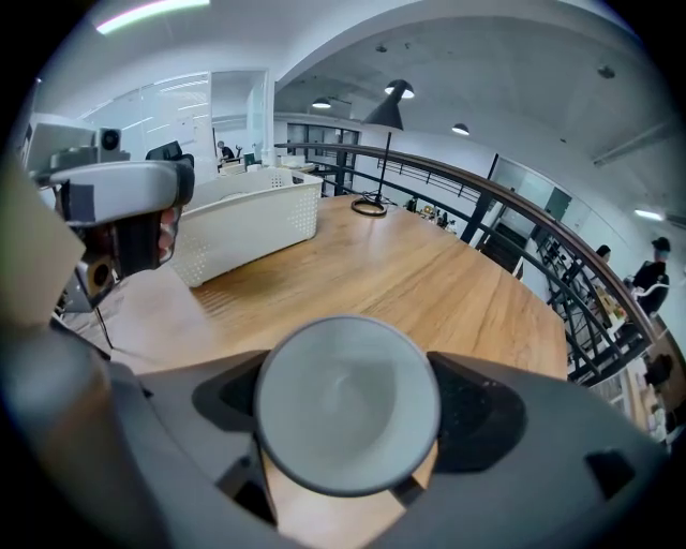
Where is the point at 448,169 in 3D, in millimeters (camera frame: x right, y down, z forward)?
(537, -572, 720)

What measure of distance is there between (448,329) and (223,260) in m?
0.426

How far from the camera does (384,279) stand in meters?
0.323

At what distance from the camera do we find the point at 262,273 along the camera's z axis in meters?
0.294

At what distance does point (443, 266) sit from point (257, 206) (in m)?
0.437

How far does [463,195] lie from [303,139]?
6.062 metres

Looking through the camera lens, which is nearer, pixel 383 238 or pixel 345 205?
pixel 383 238

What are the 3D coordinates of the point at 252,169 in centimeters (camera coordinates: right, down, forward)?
(-81.3, -85.3, 107.1)

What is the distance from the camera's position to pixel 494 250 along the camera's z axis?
3588 millimetres

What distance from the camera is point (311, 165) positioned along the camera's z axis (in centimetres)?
137.2

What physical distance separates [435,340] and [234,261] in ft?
1.284

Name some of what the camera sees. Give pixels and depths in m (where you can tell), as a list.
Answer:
- basket (252,220): 0.256 m
- table (429,284): 0.327 m
- cup (345,406)

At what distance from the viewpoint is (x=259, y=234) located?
0.936 ft

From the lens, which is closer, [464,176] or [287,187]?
[287,187]

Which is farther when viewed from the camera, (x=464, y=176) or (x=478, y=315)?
(x=464, y=176)

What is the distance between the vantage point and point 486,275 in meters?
0.386

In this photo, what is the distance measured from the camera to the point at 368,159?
6.609 meters

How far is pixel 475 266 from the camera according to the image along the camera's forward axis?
40.9cm
